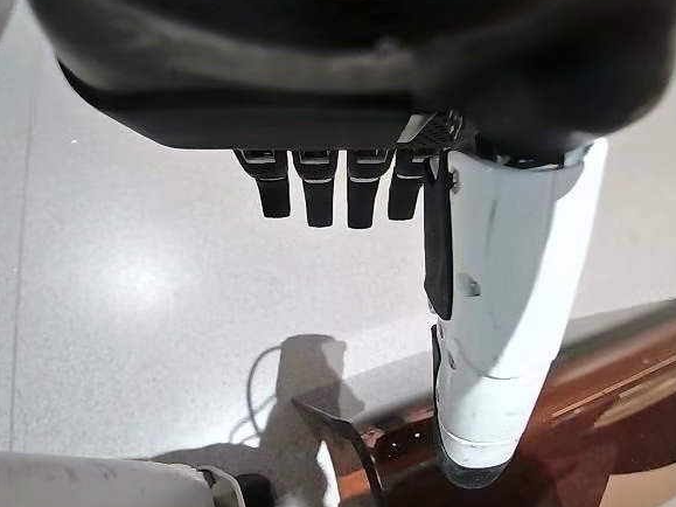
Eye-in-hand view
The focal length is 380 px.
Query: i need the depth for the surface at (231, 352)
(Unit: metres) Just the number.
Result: 0.511
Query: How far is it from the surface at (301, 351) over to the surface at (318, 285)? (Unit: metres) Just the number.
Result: 0.101
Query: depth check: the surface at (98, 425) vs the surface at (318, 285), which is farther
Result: surface at (318, 285)
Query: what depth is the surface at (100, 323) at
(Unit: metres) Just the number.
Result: 0.510
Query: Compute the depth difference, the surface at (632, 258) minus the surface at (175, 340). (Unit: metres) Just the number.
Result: 0.130
